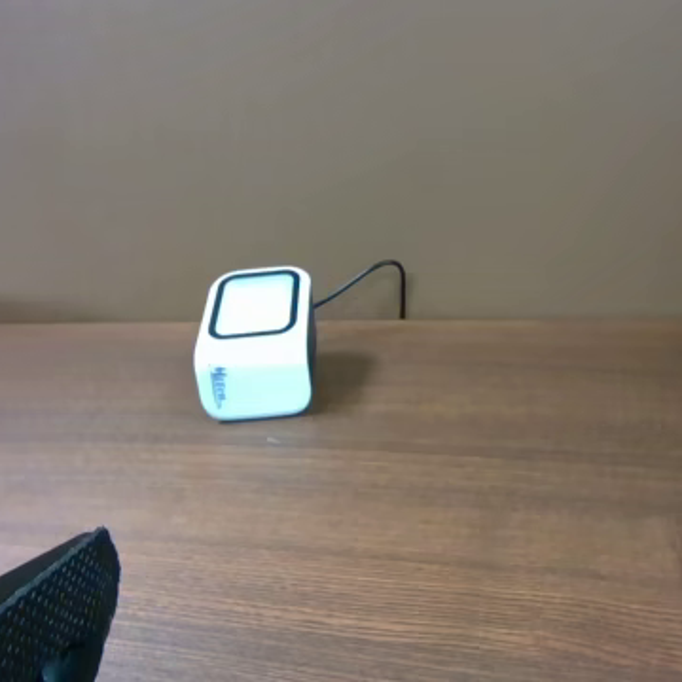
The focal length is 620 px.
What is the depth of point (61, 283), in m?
0.713
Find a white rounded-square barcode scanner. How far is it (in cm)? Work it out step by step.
Pixel: (256, 343)
Endpoints: (197, 343), (315, 343)
Apparent size = 315 − 197 = 118 px
Real size ≈ 9.2 cm
Distance = focal length × real size ÷ apparent size = 620 × 9.2 ÷ 118 = 48.3 cm
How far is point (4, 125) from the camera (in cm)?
63.4
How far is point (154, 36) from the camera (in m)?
0.566
